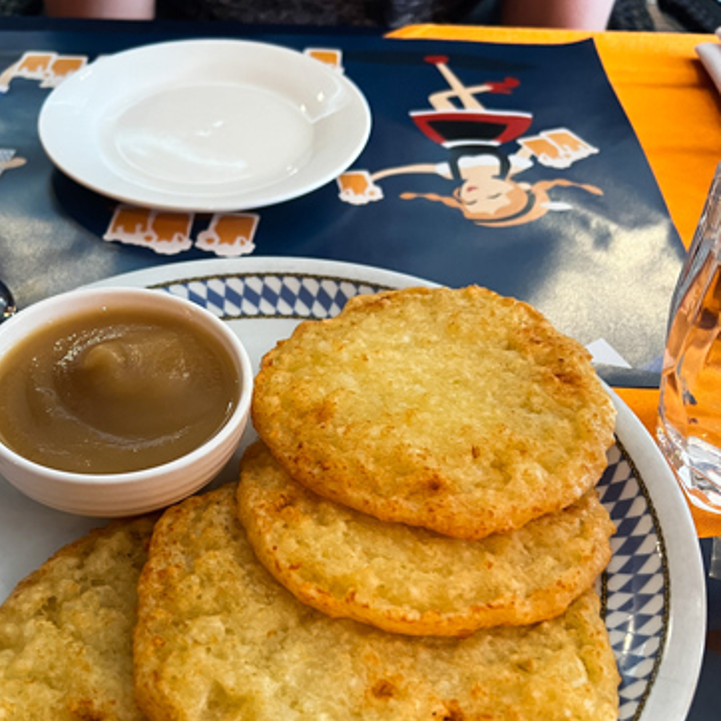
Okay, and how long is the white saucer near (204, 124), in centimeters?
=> 15.9 centimeters.
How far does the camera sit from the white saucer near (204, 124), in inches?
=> 25.4 inches.
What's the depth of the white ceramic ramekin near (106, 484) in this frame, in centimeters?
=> 43.3 centimeters.
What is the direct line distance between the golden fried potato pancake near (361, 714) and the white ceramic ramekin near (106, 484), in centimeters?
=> 11.5 centimeters.
